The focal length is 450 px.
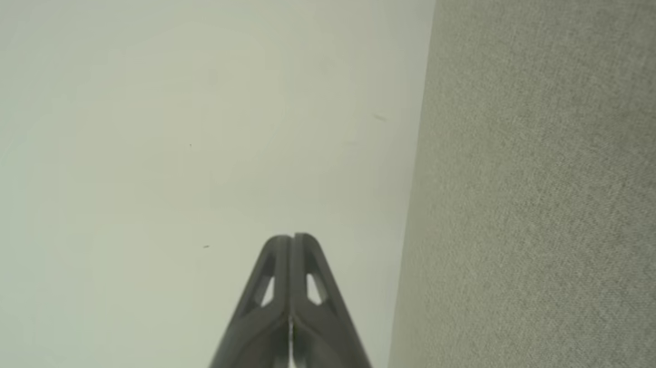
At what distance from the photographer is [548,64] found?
0.222m

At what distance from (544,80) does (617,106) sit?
0.168 ft

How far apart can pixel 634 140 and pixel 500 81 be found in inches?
4.32

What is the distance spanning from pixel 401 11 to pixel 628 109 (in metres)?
0.381

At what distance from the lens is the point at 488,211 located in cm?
27.7

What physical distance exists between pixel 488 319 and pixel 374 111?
1.088 ft

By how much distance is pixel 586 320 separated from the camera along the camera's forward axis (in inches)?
7.45

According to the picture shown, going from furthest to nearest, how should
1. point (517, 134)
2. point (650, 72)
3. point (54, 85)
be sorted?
point (54, 85)
point (517, 134)
point (650, 72)

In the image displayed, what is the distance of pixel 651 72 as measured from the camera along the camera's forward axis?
0.163 metres

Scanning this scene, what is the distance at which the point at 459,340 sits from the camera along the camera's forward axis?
1.045 ft

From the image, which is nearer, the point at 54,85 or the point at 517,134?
the point at 517,134

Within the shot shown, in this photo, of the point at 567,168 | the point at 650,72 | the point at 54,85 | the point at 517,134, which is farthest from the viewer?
the point at 54,85

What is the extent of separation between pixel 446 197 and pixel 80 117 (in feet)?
1.386

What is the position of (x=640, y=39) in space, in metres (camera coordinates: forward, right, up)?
(0.168, 0.111, 0.051)

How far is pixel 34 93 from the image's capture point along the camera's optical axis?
50.1 centimetres

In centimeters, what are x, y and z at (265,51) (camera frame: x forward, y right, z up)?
(51.9, -7.2, 14.9)

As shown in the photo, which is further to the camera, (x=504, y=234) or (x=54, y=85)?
(x=54, y=85)

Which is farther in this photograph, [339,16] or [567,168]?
[339,16]

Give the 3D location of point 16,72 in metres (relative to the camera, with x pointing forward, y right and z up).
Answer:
(0.494, -0.348, 0.126)

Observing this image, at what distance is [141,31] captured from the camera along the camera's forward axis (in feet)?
1.632

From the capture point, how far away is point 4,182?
52.2cm

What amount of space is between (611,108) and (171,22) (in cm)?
44.9

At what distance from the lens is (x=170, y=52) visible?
1.667 ft
